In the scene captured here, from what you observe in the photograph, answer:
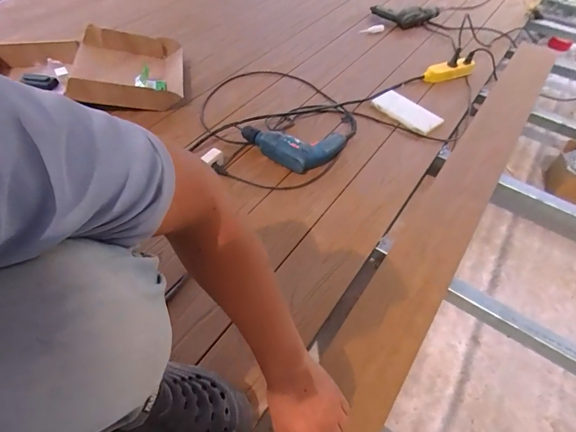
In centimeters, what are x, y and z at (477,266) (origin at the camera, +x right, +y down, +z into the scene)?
(49.4, 13.1, 94.3)

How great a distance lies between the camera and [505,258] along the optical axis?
3.160ft

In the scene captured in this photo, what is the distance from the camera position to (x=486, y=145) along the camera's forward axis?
103.9cm

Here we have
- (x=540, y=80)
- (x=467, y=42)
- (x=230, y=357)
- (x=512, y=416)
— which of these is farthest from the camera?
(x=467, y=42)

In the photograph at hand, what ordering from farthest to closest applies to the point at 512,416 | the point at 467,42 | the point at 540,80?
the point at 467,42, the point at 540,80, the point at 512,416

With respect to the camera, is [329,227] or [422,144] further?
[422,144]

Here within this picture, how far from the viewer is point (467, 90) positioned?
1188mm

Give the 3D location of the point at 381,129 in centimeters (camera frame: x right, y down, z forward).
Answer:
(27.6, -25.5, 106.5)

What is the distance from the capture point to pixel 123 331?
0.603 feet

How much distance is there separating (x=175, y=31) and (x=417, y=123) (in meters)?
0.98

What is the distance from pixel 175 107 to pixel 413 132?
2.313 feet

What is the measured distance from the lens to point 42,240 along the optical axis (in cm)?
16.9

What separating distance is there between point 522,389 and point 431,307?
282 millimetres

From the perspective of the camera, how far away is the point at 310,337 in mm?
670

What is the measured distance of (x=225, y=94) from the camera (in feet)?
3.76

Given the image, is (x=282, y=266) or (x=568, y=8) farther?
(x=568, y=8)

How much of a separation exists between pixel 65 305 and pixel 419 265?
71.8cm

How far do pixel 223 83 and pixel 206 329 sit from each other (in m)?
0.82

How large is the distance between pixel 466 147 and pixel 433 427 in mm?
726

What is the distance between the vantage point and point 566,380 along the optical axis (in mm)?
774

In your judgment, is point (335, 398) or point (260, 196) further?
point (260, 196)

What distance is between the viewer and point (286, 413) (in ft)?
1.43

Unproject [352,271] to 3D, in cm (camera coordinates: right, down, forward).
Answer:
(13.7, 11.7, 76.8)
